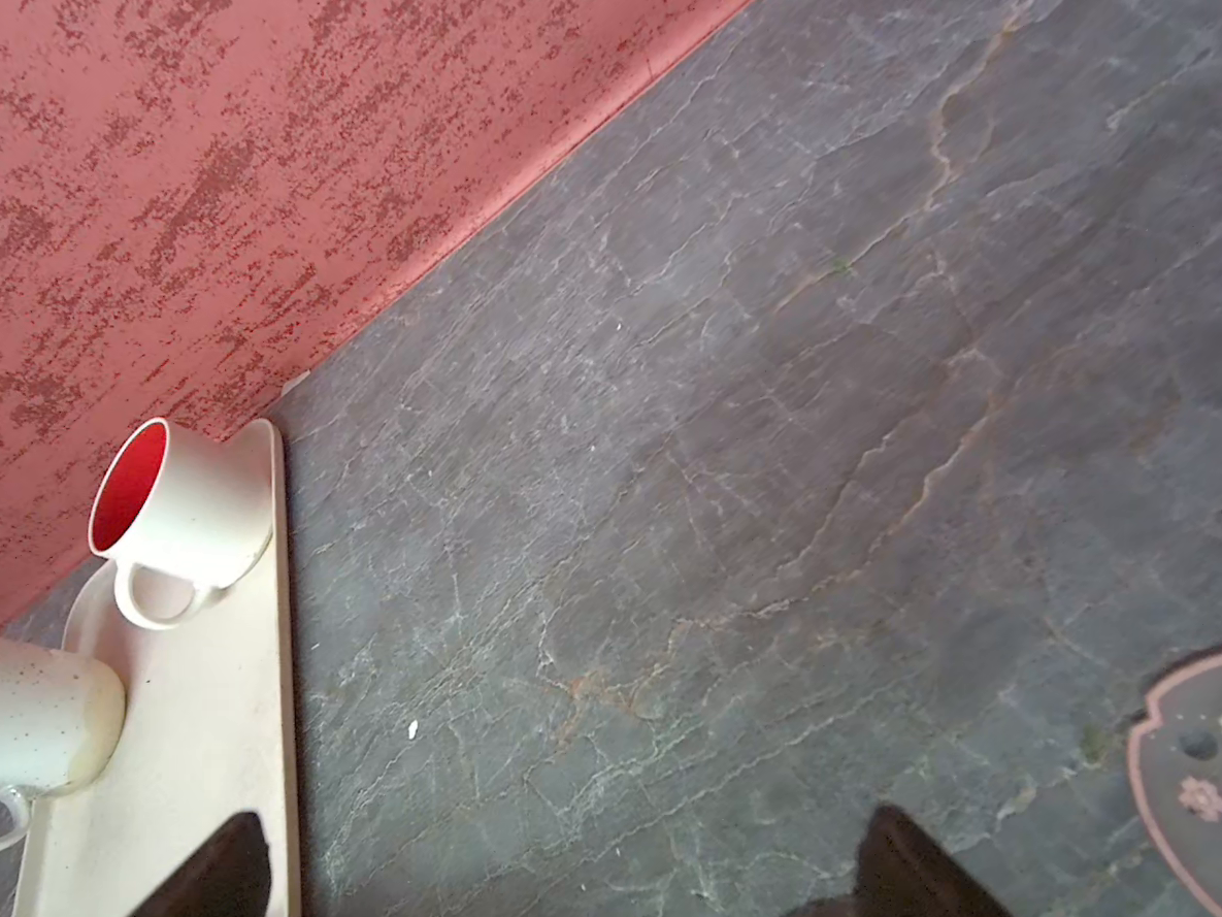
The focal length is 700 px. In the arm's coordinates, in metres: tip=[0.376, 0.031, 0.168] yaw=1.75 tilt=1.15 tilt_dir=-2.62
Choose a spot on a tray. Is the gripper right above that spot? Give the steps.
Tray: pixel (204, 762)
Going straight down, the gripper lands at: (875, 890)
Offset right in the picture ≈ -0.362 m
Offset up in the picture ≈ 0.073 m
Picture right, in the arm's axes = (cos(yaw), sin(yaw)) = (cos(1.75), sin(1.75)) = (-0.178, 0.984)
Picture up, in the arm's axes = (-sin(yaw), cos(yaw)) = (-0.984, -0.178)
Move = offset right × picture right + offset up × picture up = -0.362 × (-0.178, 0.984) + 0.073 × (-0.984, -0.178) = (-0.007, -0.369) m
New position = tip + move = (0.376, 0.031) + (-0.007, -0.369) = (0.369, -0.338) m
Length of the move = √((-0.007)² + (-0.369)²) = 0.369 m
Lined up (within 0.02 m)? 0.369 ≥ 0.02, so no
